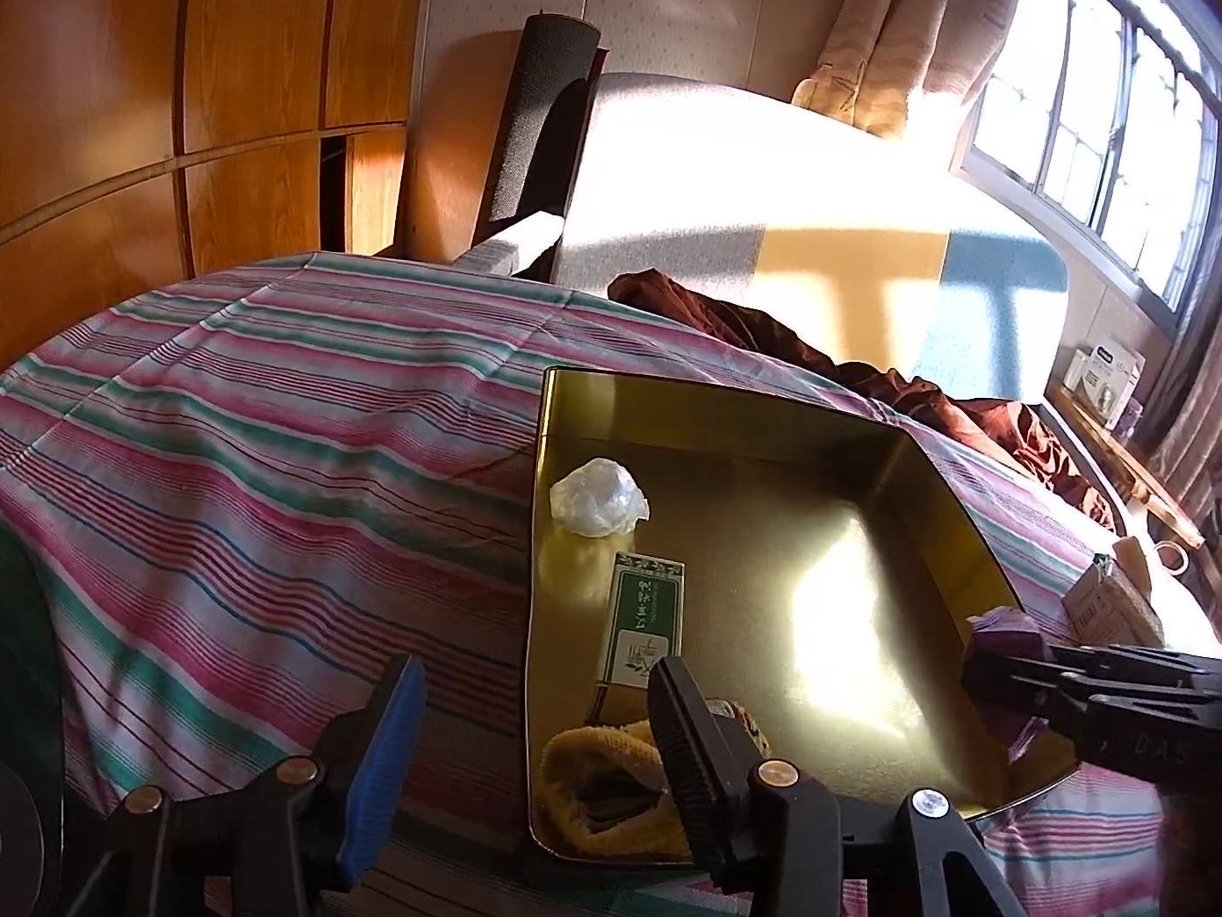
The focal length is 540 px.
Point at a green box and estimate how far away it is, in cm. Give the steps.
Location: (645, 618)
Endpoints: (610, 623), (682, 632)
Size in pixels = sqrt((682 - 610)^2 + (632 - 623)^2) = 73 px
Real size: about 2.9 cm
Depth = focal length * real size / size in pixels = 540 * 2.9 / 73 = 21.5 cm
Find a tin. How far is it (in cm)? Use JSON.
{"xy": [722, 429], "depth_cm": 34.4}
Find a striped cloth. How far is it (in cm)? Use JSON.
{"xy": [231, 438], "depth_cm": 31.0}
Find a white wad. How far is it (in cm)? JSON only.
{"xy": [597, 495], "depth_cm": 25.0}
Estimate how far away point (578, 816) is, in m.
0.149
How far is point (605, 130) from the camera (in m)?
0.823
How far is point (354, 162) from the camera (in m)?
0.872
